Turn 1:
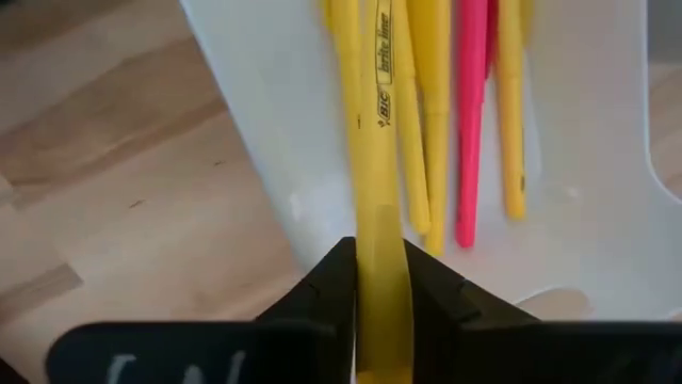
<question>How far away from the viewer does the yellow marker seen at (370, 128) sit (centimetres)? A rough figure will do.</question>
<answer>9</answer>
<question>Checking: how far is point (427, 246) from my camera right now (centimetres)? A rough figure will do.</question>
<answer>18</answer>
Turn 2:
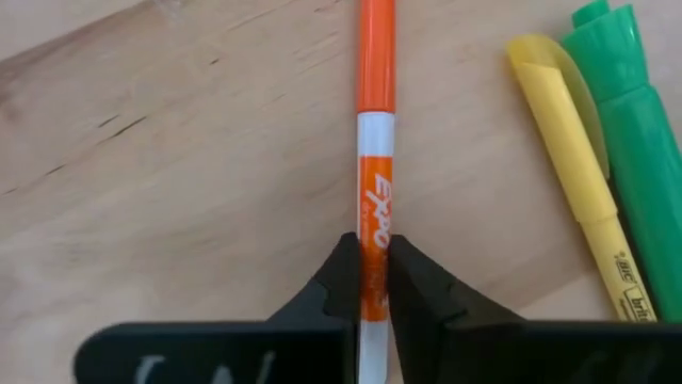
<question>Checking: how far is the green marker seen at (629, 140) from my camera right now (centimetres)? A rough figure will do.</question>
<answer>9</answer>
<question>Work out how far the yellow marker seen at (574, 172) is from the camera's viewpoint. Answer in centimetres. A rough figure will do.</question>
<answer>9</answer>
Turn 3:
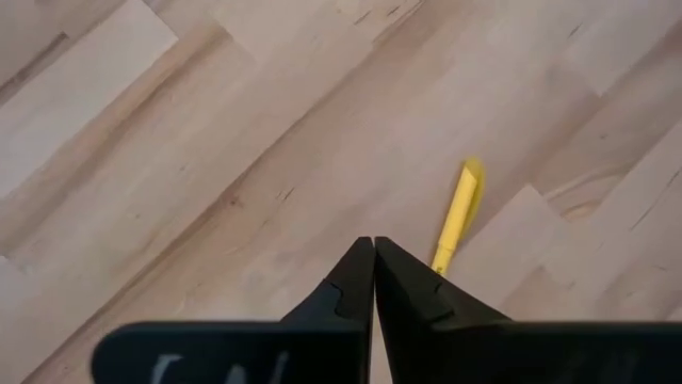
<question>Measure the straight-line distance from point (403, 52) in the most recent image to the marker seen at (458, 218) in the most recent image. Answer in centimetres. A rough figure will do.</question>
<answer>12</answer>
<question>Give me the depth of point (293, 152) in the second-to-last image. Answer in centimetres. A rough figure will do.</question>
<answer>9</answer>
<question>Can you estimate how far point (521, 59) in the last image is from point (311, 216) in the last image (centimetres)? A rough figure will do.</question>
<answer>18</answer>
